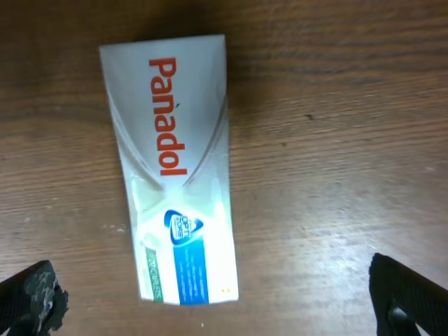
Prompt: What's the camera's distance to the white carton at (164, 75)?
A. 11.9 cm B. 6.1 cm
Response: A. 11.9 cm

Prompt: Within 3 cm, is the end effector aimed at the white carton?
A. No B. Yes
Response: A. No

